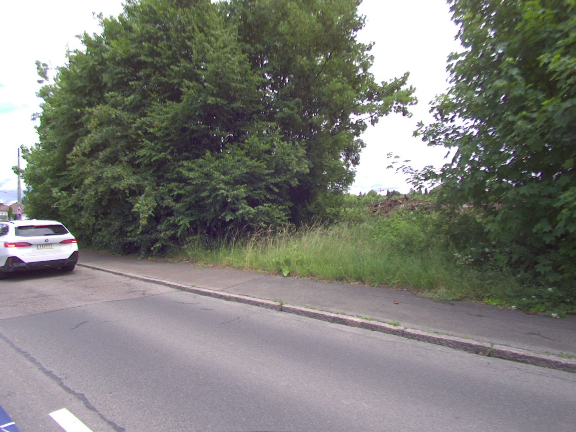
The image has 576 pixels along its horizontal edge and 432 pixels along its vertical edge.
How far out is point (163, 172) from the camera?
461 inches

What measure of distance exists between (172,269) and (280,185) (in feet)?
14.9

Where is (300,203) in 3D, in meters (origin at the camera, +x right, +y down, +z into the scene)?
(0.52, -0.52, 15.58)

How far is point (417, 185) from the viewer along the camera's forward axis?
733 cm

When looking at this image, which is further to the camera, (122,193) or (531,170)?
(122,193)

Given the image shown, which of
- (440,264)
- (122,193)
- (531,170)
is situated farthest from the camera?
(122,193)

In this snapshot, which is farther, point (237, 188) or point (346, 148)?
point (346, 148)

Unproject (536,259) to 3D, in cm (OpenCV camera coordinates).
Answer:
(376, 64, 573)

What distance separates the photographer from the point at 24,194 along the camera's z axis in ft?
67.6

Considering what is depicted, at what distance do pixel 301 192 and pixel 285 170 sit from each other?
11.3ft

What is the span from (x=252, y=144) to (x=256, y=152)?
128cm

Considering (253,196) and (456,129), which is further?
(253,196)

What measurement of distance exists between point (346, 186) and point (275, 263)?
6.17 metres

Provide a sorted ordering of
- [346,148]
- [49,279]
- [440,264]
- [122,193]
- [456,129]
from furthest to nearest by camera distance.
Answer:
[346,148] > [122,193] > [49,279] > [456,129] > [440,264]

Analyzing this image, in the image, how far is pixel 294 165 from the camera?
37.2ft

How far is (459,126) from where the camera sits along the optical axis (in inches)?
316

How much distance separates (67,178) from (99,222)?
297 centimetres

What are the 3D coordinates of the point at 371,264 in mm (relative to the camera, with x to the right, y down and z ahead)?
(1634, 934, 7202)

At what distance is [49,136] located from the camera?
17735 millimetres

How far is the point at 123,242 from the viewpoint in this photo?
40.8ft

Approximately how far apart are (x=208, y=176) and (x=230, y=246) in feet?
8.04

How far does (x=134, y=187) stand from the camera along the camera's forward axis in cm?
1132

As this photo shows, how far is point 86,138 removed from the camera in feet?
44.2
